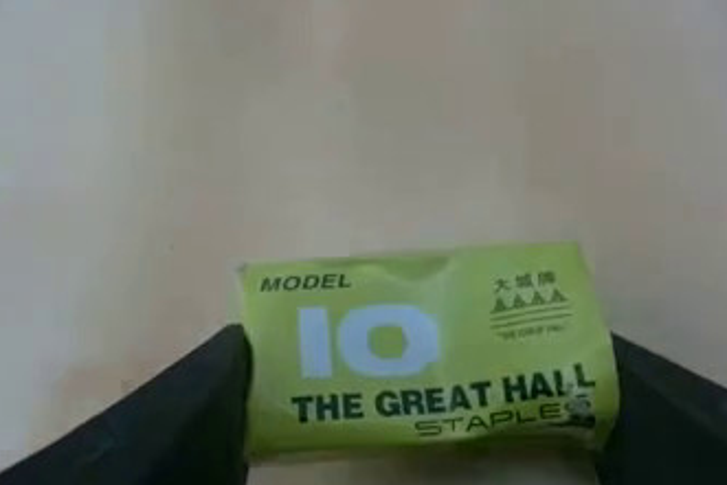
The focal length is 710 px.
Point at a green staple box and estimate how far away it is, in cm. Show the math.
Position in the image: (429, 347)
Opposite edges: (253, 356), (611, 345)
Apparent size = √((611 − 253)² + (356 − 345)²) = 358 px
Actual size ≈ 4.8 cm
Distance from the camera = focal length × actual size / apparent size = 710 × 4.8 / 358 = 9.5 cm
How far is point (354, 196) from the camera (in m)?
0.13
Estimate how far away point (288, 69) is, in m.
0.15
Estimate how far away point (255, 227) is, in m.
0.13
